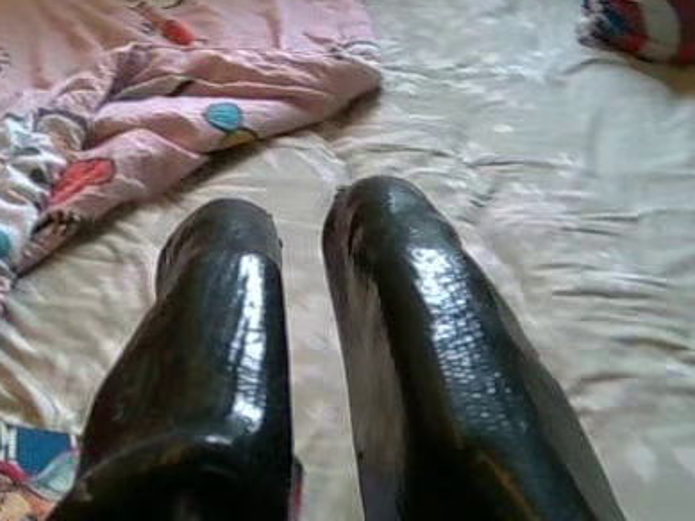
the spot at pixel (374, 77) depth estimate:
84.1 cm
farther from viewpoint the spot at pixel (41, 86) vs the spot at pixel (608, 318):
The spot at pixel (41, 86)
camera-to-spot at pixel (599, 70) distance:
98.3 cm
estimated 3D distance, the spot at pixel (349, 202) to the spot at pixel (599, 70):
97.6 cm
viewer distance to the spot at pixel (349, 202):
9.6 cm
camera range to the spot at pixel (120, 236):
60.6 cm
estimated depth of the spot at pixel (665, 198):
75.5 cm
